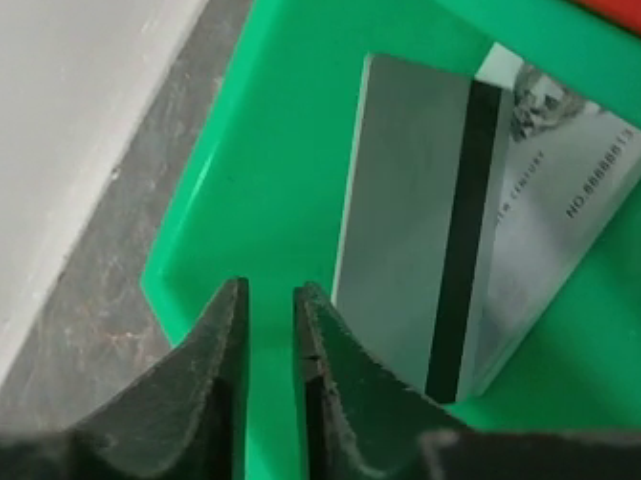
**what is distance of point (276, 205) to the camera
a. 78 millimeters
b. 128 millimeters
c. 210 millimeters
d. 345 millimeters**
c

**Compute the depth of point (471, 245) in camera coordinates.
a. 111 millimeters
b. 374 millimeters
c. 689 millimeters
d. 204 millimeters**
d

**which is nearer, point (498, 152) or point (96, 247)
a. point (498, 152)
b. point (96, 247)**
a

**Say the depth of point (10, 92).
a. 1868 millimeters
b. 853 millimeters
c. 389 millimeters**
c

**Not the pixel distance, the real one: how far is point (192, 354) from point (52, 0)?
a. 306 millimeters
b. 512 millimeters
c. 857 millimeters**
a

